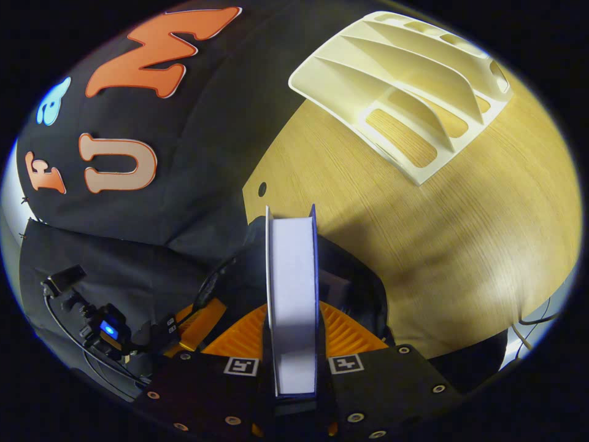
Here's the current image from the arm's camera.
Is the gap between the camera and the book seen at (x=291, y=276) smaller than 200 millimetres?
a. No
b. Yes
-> b. Yes
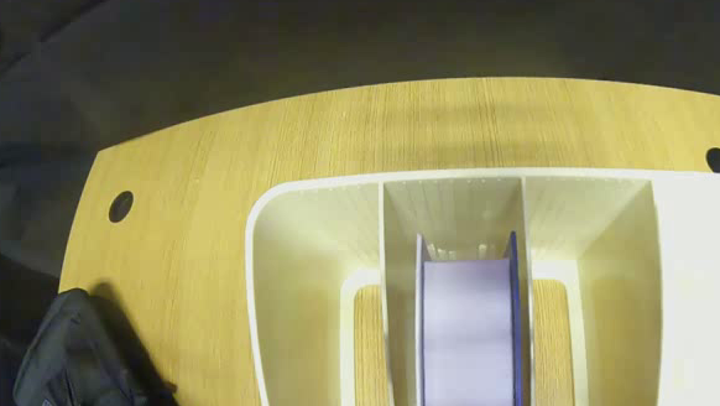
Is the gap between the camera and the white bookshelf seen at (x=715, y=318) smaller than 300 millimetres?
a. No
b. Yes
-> b. Yes
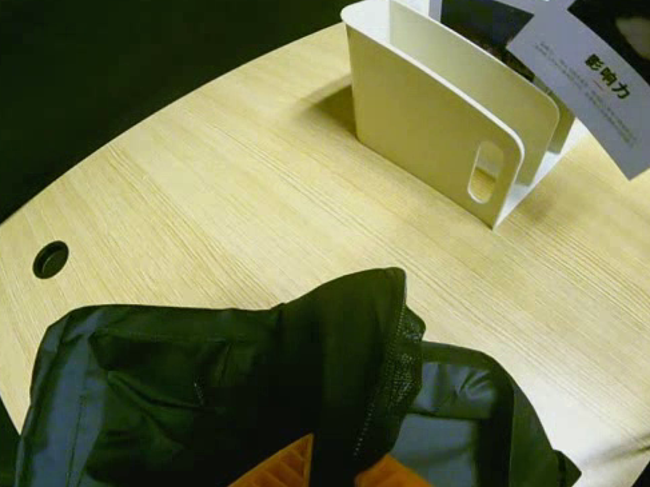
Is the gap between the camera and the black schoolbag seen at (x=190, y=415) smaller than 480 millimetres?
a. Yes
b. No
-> a. Yes
